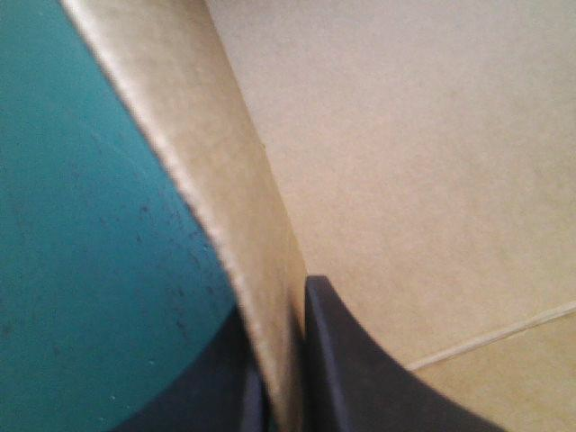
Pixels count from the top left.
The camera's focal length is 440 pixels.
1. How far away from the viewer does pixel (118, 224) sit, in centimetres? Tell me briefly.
The distance between the lens and pixel (118, 224) is 28.4 centimetres.
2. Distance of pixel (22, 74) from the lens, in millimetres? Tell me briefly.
Pixel (22, 74) appears at a camera distance of 304 millimetres.
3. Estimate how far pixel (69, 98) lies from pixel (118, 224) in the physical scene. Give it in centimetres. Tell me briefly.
distance from pixel (118, 224) to pixel (69, 98) is roughly 9.2 centimetres
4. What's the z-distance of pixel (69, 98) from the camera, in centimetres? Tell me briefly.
The z-distance from the camera to pixel (69, 98) is 29.9 centimetres.
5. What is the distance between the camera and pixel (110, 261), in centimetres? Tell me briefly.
The range from the camera to pixel (110, 261) is 28.1 centimetres.
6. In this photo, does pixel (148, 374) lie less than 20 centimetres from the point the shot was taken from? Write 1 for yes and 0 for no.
0
